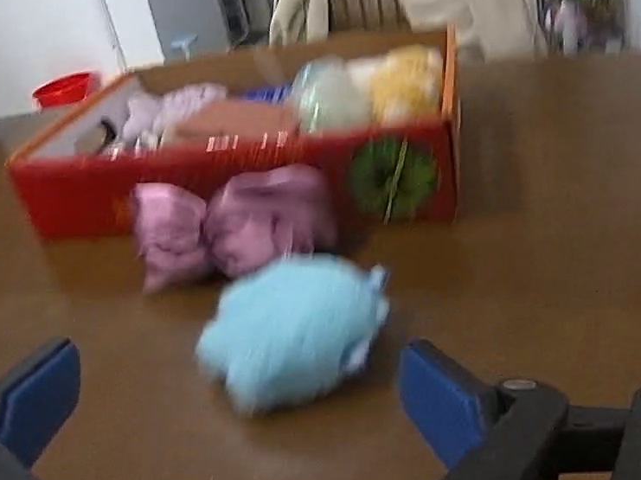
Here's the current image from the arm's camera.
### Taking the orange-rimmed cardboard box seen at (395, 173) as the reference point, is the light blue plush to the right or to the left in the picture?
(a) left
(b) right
(a) left

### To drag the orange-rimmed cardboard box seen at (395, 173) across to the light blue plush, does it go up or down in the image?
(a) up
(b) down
(b) down

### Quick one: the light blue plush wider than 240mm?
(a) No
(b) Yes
(a) No

